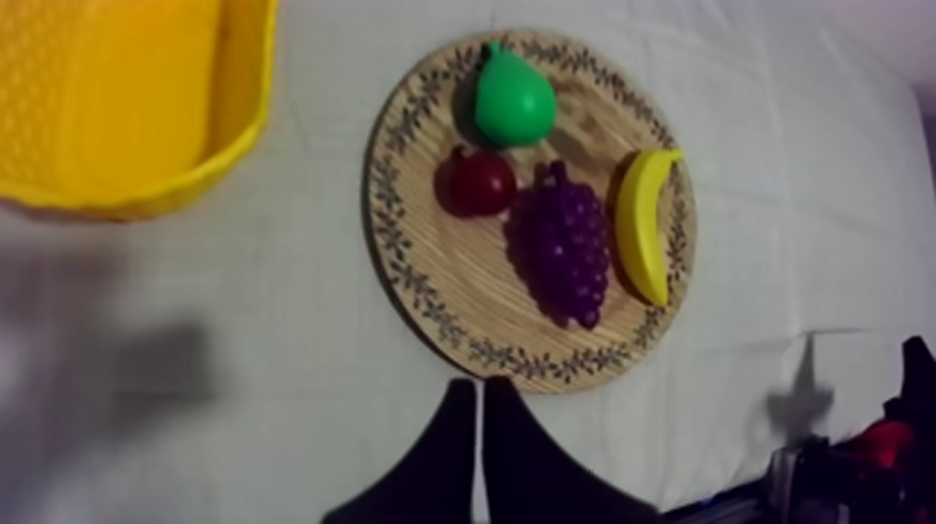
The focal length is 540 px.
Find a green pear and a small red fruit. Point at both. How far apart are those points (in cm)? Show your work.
Green pear: pixel (511, 101), depth: about 39.4 cm
Small red fruit: pixel (477, 181), depth: about 39.1 cm
Difference in the image plane: about 6.8 cm
Depth difference = 39.4 - 39.1 = 0.3 cm
Distance = sqrt(difference in the image plane^2 + depth difference^2) = sqrt(6.8^2 + 0.3^2) = 6.8 cm
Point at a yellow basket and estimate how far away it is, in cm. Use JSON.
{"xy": [126, 105], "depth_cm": 33.2}
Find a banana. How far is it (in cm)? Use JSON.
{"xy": [641, 223], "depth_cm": 45.4}
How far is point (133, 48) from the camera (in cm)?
33.6
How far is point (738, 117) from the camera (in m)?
0.587
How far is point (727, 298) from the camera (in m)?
0.543
